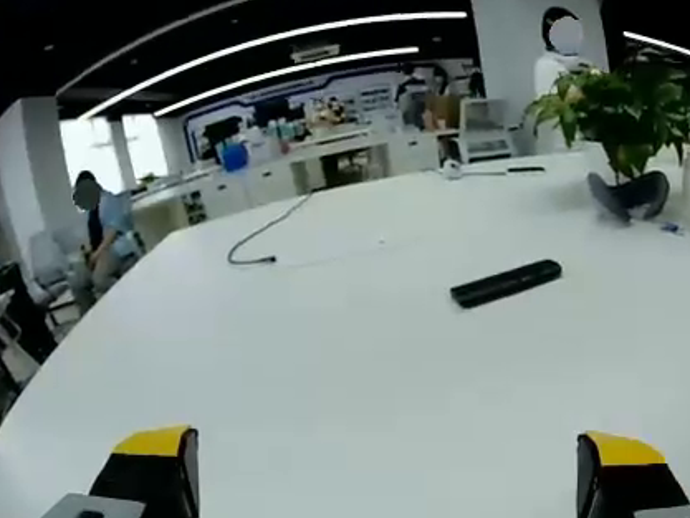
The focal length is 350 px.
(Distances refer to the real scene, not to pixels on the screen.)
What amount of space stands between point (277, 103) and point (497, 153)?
11.227 feet

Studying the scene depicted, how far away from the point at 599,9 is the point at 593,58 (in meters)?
0.569

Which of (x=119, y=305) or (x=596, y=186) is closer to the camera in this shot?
(x=596, y=186)

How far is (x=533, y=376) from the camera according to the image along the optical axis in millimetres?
259

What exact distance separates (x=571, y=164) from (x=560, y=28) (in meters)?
0.821

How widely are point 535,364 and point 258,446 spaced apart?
0.832ft

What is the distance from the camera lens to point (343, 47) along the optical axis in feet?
15.064

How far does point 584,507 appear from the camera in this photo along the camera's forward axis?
0.058 m

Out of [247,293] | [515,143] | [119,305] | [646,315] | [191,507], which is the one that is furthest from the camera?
[515,143]

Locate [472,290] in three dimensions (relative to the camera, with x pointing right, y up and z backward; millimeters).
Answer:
(151, -38, -396)

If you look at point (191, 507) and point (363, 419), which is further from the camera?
point (363, 419)

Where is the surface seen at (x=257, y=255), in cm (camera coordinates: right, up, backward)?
(-17.9, 0.6, -69.7)

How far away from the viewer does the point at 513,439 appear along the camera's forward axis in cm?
21.0

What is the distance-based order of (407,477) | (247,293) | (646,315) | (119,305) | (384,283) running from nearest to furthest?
(407,477), (646,315), (384,283), (247,293), (119,305)

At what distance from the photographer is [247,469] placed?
0.241 metres

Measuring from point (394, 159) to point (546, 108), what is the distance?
2.049 metres

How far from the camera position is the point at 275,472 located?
234mm

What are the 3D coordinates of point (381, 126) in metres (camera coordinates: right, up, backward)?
(0.309, 1.205, -3.019)

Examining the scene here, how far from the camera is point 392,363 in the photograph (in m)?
0.327

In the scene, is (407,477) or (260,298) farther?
(260,298)

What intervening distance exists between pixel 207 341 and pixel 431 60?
5198 millimetres

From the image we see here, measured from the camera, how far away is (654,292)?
0.958 feet

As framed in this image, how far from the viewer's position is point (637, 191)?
474mm
